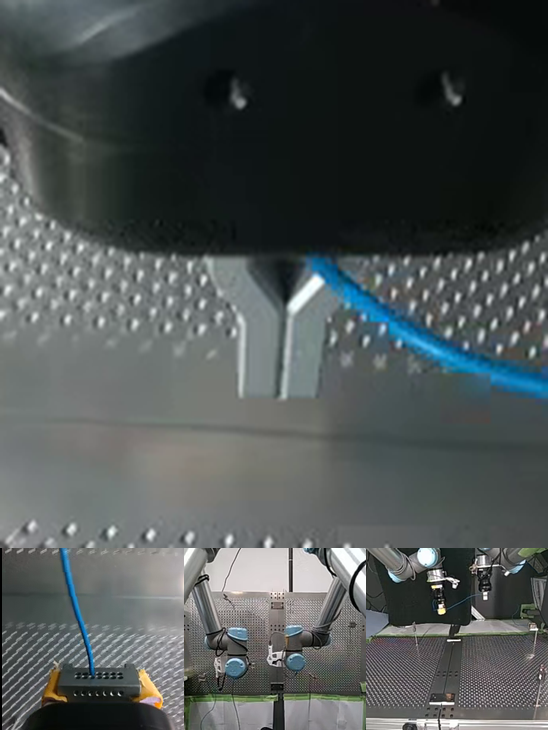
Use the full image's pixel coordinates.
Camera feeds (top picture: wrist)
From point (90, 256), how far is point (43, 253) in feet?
0.099

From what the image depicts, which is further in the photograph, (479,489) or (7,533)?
(479,489)

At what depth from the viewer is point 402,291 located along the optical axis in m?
0.615

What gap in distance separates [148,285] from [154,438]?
0.371ft

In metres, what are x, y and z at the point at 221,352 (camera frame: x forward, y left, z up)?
(0.566, 0.031, -0.046)

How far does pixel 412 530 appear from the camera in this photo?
50.0 centimetres

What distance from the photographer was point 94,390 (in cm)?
53.7

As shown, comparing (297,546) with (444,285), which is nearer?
(297,546)

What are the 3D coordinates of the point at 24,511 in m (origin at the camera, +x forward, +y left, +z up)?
(0.482, 0.127, -0.121)

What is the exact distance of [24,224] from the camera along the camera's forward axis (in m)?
0.620

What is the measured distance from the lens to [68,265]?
0.599m

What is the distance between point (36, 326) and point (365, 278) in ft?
0.680

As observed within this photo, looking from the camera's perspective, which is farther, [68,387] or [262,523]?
[68,387]

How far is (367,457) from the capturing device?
52.8 centimetres

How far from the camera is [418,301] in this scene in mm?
611

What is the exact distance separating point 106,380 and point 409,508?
0.181 metres

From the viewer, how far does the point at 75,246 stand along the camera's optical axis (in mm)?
613
